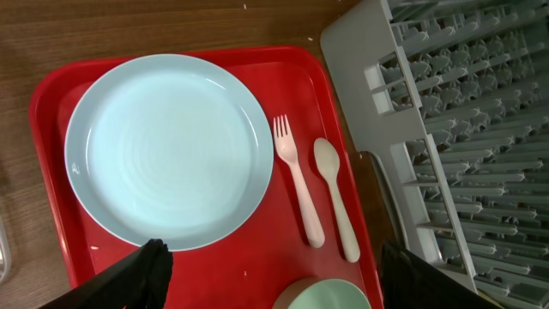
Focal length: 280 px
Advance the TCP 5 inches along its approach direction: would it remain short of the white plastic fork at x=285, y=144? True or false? true
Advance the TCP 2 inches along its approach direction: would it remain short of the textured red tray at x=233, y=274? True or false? true
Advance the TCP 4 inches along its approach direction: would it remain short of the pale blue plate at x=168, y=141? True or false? true
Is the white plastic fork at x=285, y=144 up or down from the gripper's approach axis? down
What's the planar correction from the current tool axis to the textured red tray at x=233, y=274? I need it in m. left by 0.042, down by 0.165
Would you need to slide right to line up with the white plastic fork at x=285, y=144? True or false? true
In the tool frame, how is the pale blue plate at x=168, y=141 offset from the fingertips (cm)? left by 10.4, down by 3.6, forward by 18.1
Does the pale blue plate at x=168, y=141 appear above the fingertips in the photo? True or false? true
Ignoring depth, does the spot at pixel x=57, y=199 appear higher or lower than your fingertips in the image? higher
